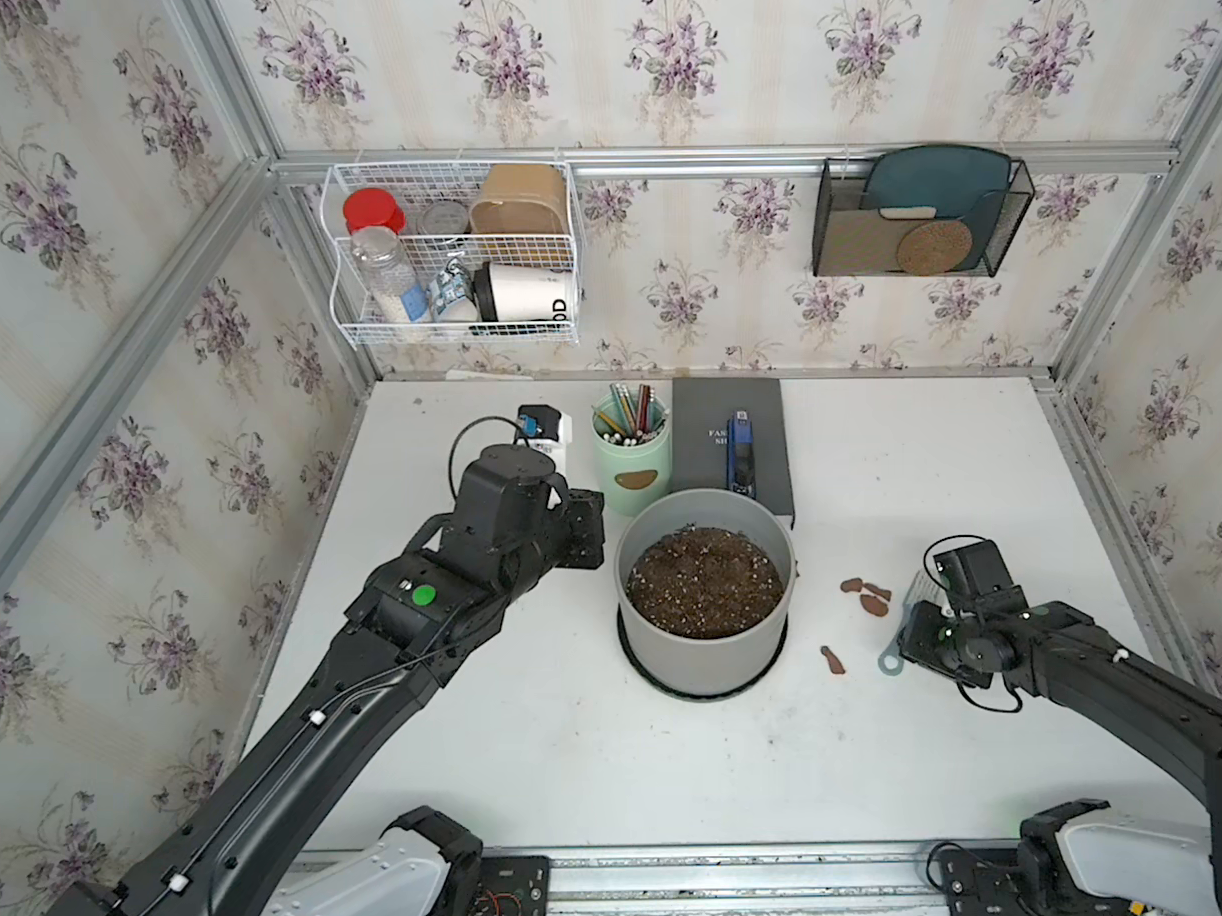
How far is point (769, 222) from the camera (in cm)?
107.6
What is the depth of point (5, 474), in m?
0.61
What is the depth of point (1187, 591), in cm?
100.7
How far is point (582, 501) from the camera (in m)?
0.65
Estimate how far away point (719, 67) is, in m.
0.91
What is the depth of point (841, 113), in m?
0.95
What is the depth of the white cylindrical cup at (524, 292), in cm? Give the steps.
Edges: (469, 292), (578, 292)
Real size: about 13.7 cm
Size in pixels = 578 - 469 = 109 px
Focal length: about 730 px
Depth = focal length * real size / size in pixels = 730 * 13.7 / 109 = 91.8 cm
